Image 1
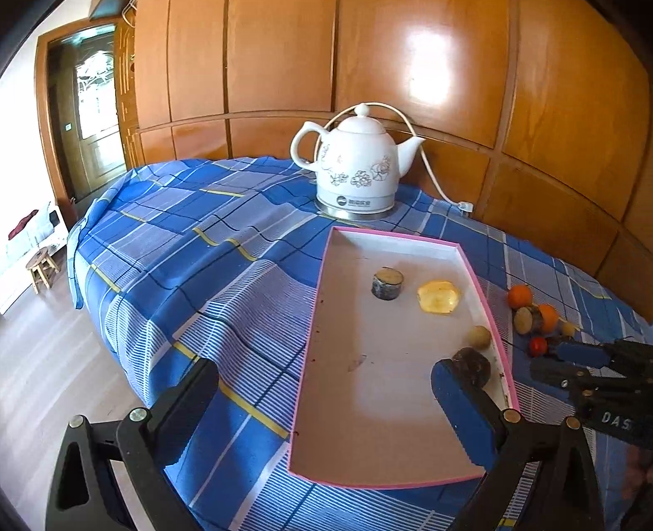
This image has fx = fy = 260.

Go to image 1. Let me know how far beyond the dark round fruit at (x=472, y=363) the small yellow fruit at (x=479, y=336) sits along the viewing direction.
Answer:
Approximately 3.2 centimetres
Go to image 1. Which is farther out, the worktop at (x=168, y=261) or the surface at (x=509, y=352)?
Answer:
The worktop at (x=168, y=261)
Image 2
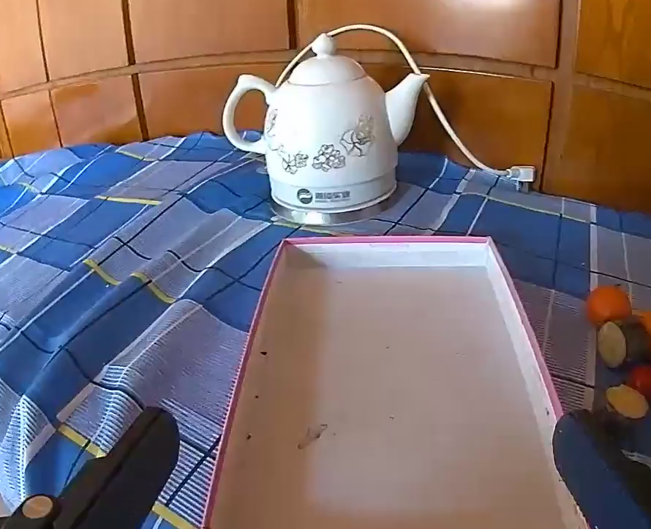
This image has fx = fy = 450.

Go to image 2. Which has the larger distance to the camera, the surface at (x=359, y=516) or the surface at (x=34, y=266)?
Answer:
The surface at (x=34, y=266)
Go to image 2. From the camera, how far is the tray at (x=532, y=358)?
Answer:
Approximately 26.9 centimetres
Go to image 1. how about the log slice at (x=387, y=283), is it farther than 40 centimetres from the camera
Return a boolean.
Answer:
False
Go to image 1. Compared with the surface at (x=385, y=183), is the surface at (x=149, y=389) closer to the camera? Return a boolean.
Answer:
True
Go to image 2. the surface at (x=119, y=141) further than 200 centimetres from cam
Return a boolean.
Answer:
False
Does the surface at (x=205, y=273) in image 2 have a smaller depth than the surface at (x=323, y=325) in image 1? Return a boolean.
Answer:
False
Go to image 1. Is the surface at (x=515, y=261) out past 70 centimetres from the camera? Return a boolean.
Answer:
False
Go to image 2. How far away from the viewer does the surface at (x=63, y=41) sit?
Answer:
Approximately 84.8 centimetres
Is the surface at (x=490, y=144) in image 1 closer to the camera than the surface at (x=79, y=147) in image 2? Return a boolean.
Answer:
True
